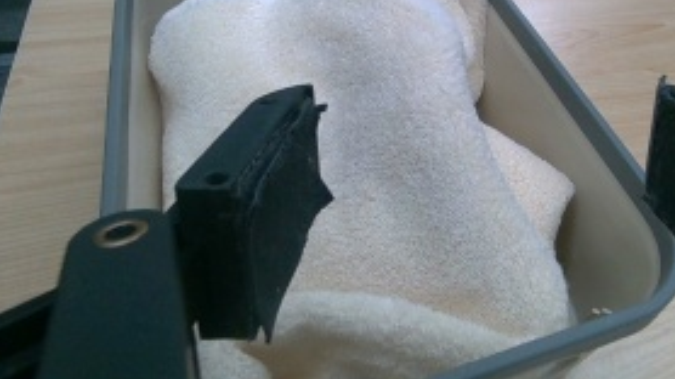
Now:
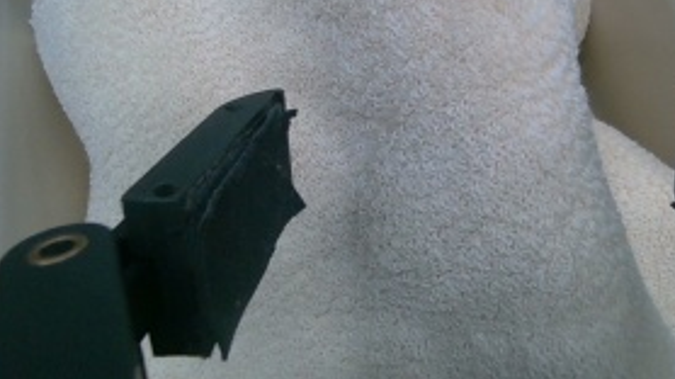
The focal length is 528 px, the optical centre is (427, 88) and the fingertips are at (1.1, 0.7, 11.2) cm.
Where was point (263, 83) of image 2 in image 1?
[294, 80]
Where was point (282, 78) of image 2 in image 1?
[306, 76]
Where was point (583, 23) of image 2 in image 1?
[480, 85]
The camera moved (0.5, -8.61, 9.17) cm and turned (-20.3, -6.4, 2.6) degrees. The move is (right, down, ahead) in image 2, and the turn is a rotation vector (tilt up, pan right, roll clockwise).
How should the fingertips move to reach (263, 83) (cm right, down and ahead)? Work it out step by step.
Same point in image 1: (294, 80)
Lens distortion: small
With the camera's turn undone = (294, 80) rotated by (20.3, 6.4, -2.6) degrees = (344, -109)
Disparity in y = -109 - 83 = -192 px
Pixels from centre = -109 - 88 = -197 px
Depth = (focal length * move down - pixels from centre * move ahead) / disparity = (528 * (-8.61) - (-197) * 9.17) / (-192) = (-4546.08 - (-1806.49)) / (-192) = -2739.59 / (-192) = 14.3 cm
Right of the camera = (x - centre x) * depth / focal length = (263 - 427) * 14.3 / 528 = -4.4 cm
Down from the camera = (y - centre y) * depth / focal length = (83 - 88) * 14.3 / 528 = -0.1 cm
Offset = (right, down, depth) - fingertips = (-4.4, -0.1, 14.3) - (1.1, 0.7, 11.2) = (-5.5, -0.8, 3.1) cm
Would closing now pinch that exact spot? no
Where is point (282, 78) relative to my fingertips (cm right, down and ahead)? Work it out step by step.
Same point in image 1: (306, 76)
Lens distortion: small
With the camera's turn undone = (306, 76) rotated by (20.3, 6.4, -2.6) degrees = (356, -114)
Disparity in y = -114 - 78 = -192 px
Pixels from centre = -114 - 88 = -202 px
Depth = (focal length * move down - pixels from centre * move ahead) / disparity = (528 * (-8.61) - (-202) * 9.17) / (-192) = (-4546.08 - (-1852.34)) / (-192) = -2693.74 / (-192) = 14.0 cm
Right of the camera = (x - centre x) * depth / focal length = (282 - 427) * 14.0 / 528 = -3.8 cm
Down from the camera = (y - centre y) * depth / focal length = (78 - 88) * 14.0 / 528 = -0.3 cm
Offset = (right, down, depth) - fingertips = (-3.8, -0.3, 14.0) - (1.1, 0.7, 11.2) = (-4.9, -1.0, 2.8) cm
Would closing now pinch that exact spot? no
